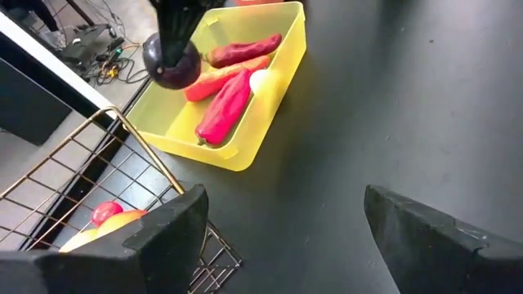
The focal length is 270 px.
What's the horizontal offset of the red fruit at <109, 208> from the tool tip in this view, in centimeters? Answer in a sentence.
The TCP must translate sideways to align with the red fruit at <109, 208>, by 19.2 centimeters to the left.
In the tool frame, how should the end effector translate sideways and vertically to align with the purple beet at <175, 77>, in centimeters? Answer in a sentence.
Aligning the claw with the purple beet at <175, 77> in the gripper's frame takes 11.0 centimeters to the left and 3.0 centimeters up.
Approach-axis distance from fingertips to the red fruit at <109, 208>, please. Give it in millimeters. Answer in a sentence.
In the gripper's forward direction, the gap from the tips to the red fruit at <109, 208> measures 169 millimeters.
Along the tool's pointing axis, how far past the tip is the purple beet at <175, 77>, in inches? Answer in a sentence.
The gripper's remaining advance to be level with the purple beet at <175, 77> is 8.2 inches.
